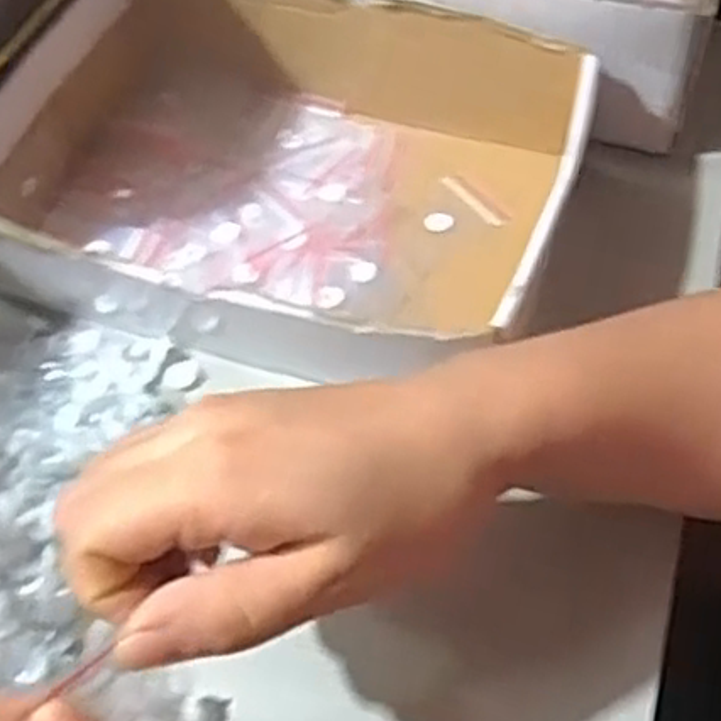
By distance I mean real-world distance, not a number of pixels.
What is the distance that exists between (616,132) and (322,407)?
265mm

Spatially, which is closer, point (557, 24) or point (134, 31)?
point (557, 24)

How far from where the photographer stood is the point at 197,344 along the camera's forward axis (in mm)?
461

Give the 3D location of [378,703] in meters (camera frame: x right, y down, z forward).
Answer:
(0.007, 0.116, 0.381)

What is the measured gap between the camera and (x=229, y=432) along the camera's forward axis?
0.294 m

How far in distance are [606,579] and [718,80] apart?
0.312 meters

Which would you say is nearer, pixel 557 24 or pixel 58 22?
pixel 557 24

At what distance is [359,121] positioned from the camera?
0.523 m

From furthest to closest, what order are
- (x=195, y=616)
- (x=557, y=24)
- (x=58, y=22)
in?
(x=58, y=22) > (x=557, y=24) > (x=195, y=616)

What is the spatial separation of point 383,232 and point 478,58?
0.303ft

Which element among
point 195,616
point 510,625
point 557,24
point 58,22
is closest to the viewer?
point 195,616

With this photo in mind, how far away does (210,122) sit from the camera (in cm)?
51.8

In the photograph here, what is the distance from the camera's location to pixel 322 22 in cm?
49.8

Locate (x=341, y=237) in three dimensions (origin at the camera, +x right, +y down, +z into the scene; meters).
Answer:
(-0.009, -0.056, 0.482)

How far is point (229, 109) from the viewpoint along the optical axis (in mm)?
519

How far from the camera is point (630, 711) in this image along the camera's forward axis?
37.0cm

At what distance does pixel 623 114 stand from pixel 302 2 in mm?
161

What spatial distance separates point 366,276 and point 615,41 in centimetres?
15.1

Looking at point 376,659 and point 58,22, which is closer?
point 376,659

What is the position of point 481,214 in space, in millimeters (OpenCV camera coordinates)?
(56, -68, 489)

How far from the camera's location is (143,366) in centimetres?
45.5

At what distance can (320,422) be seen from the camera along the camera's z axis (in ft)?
0.978

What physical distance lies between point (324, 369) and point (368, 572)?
169 mm
